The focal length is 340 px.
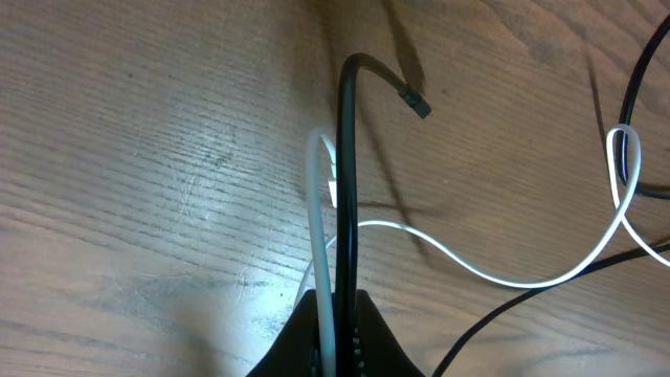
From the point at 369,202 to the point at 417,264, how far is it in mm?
59

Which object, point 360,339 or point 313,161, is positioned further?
point 313,161

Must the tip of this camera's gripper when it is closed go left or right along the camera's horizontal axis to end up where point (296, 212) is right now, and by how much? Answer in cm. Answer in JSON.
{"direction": "left", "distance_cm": 2.4}

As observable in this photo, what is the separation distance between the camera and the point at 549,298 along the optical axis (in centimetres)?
26.1

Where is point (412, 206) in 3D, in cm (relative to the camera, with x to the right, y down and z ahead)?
(4.8, 1.1, 21.5)

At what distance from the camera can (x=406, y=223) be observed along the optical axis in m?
0.22

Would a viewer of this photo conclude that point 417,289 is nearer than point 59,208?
No

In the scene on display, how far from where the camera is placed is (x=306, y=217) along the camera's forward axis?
0.684ft

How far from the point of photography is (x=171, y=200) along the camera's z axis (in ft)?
0.63

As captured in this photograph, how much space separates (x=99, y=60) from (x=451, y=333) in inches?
11.18

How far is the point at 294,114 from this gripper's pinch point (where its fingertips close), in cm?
11.9

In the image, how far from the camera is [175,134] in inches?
7.11

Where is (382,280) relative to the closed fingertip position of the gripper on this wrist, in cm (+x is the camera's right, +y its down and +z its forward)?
(3.2, 2.8, 13.7)

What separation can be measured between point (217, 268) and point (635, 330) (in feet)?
1.13

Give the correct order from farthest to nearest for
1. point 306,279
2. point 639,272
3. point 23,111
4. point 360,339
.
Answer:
point 639,272, point 306,279, point 23,111, point 360,339

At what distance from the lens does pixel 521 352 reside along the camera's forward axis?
0.912ft

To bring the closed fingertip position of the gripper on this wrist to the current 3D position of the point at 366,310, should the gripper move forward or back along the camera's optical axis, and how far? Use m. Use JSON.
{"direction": "back", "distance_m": 0.017}

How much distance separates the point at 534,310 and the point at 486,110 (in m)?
0.17

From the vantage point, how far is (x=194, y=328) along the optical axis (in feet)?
0.74

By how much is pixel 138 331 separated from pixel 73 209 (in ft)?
0.29

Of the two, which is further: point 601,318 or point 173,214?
point 601,318

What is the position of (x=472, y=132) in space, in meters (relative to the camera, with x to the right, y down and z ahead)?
(0.081, -0.034, 0.203)

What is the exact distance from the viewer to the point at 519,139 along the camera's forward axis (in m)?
0.21

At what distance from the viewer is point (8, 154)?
17.3cm

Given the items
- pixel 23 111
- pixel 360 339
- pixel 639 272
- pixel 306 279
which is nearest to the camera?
pixel 360 339

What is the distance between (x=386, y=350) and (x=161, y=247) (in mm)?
181

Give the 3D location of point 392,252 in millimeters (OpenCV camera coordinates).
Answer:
(36, 42, 226)
